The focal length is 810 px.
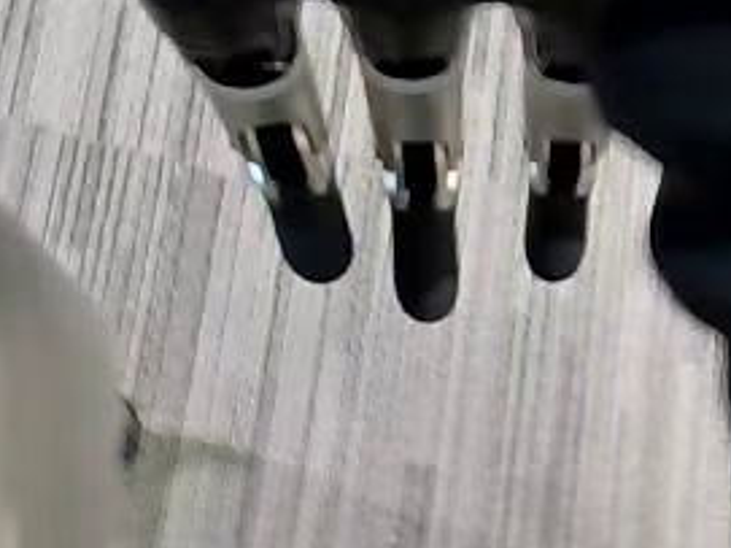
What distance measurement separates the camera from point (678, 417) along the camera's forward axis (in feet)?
2.01

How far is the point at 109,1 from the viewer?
584 mm

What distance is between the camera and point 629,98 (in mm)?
63

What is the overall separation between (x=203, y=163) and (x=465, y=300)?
0.19 metres

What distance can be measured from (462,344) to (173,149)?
22.0 cm

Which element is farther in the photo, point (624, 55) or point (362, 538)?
point (362, 538)

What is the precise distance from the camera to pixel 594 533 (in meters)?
0.57

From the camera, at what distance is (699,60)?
5.8cm

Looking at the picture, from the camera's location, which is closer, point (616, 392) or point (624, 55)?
point (624, 55)

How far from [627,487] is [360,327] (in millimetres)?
235

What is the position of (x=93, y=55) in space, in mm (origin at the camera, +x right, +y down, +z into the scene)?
(-159, -126, 572)

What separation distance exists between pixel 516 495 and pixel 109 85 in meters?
0.37

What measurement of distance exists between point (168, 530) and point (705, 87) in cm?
49.3

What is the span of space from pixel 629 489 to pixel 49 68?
1.543 ft

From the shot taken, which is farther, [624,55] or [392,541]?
[392,541]

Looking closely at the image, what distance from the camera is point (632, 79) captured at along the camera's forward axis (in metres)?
0.06

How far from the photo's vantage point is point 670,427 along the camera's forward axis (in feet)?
1.99

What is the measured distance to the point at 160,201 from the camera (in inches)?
21.89

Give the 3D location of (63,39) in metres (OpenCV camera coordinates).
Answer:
(-0.174, -0.133, 0.569)

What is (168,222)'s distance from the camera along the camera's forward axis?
1.814ft

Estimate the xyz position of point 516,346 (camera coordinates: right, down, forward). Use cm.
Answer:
(11.0, 5.1, 59.2)
